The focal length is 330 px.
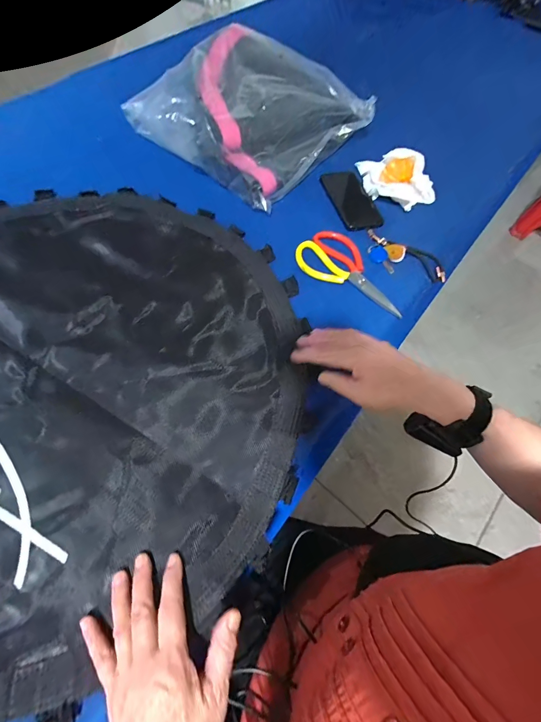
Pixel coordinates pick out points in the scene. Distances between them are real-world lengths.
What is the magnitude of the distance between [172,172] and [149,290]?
0.983 ft

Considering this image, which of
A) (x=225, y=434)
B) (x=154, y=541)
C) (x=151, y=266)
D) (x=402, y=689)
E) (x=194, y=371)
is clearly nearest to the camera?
(x=402, y=689)

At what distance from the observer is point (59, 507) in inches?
15.30

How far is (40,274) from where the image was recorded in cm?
53.6

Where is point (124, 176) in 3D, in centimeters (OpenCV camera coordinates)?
(-29.1, -36.6, 65.6)

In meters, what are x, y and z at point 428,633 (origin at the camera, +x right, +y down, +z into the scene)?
(0.099, 0.171, 0.208)

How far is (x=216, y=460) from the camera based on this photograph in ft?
1.39

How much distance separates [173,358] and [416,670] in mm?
424

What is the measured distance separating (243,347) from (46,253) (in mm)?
375

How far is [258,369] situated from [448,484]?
0.94 m

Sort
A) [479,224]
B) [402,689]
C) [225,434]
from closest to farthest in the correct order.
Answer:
[402,689] → [225,434] → [479,224]

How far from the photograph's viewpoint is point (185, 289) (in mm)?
543

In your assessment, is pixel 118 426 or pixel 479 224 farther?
pixel 479 224

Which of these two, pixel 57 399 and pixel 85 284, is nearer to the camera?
pixel 57 399

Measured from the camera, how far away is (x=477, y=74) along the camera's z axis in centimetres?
113.9

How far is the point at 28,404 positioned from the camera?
44.2cm

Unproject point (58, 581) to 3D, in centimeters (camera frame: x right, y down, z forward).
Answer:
(-22.6, 23.6, 35.2)

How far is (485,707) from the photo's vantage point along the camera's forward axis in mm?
172

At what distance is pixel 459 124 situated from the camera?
127.3 centimetres

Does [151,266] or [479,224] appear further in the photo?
[479,224]

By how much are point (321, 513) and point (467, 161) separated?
4.784ft

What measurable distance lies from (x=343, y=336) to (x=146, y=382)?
0.28 meters

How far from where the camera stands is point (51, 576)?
35.3 centimetres
